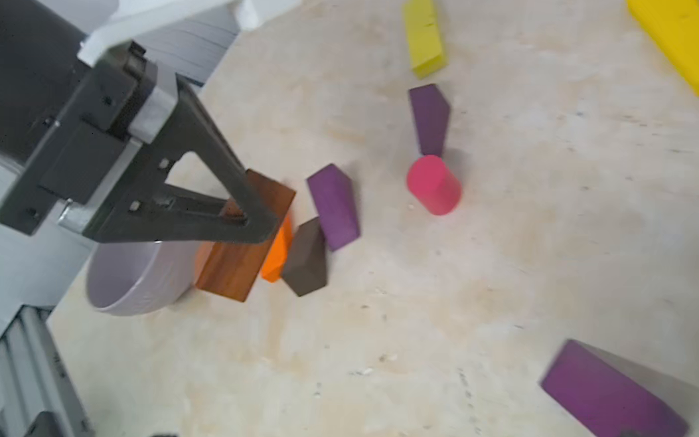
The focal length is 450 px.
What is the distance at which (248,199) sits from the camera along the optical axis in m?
0.207

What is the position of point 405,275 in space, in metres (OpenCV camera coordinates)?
(0.041, 0.037, 0.314)

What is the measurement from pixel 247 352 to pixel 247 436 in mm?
58

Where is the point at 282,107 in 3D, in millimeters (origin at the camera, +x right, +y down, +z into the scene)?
(-71, -113, 495)

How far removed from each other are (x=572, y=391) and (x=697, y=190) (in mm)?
120

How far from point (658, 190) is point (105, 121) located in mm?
265

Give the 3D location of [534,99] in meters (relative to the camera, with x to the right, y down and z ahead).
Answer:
(0.134, -0.079, 0.303)

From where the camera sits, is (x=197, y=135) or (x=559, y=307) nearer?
(x=197, y=135)

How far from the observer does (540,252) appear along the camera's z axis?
261 mm

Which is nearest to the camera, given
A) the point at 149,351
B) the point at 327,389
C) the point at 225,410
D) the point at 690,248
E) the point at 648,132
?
the point at 690,248

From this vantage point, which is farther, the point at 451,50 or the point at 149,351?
the point at 149,351

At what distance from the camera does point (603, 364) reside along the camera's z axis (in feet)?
0.698

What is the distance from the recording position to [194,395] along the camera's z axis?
0.396 meters

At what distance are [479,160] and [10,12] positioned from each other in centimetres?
25.9

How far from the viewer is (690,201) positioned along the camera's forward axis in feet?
0.723

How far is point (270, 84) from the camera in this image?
20.92 inches

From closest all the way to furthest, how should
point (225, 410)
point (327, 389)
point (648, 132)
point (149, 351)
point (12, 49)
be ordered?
point (12, 49) < point (648, 132) < point (327, 389) < point (225, 410) < point (149, 351)

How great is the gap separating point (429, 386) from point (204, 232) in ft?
0.524

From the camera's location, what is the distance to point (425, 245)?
1.029 feet

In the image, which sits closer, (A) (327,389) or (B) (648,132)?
(B) (648,132)

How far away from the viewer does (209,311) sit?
0.429 m

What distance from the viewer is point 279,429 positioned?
0.329 m

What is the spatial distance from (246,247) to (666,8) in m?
0.284
